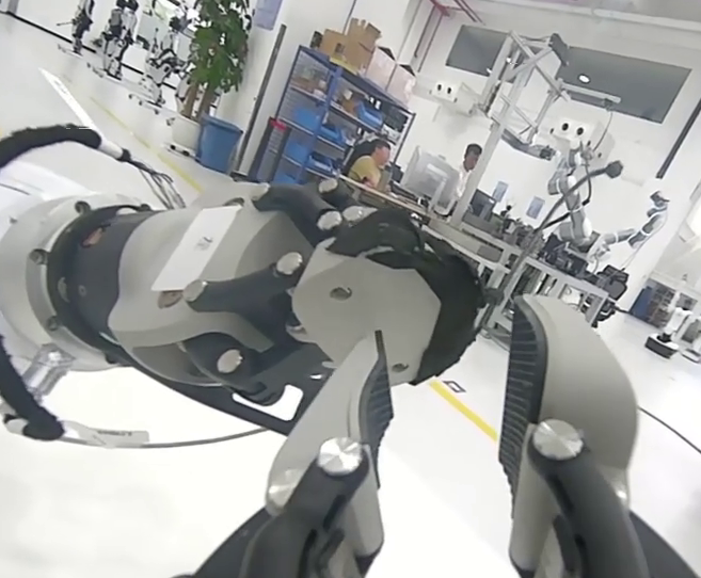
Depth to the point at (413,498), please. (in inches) Maybe 21.2 in.
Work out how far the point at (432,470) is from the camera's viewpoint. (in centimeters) Maybe 185.3 cm.
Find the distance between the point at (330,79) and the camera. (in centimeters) Maybe 522.9 cm.
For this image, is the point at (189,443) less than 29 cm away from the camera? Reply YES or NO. NO
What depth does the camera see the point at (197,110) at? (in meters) Approximately 5.910 m.
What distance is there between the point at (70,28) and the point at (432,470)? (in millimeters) It comes to 7515 mm.
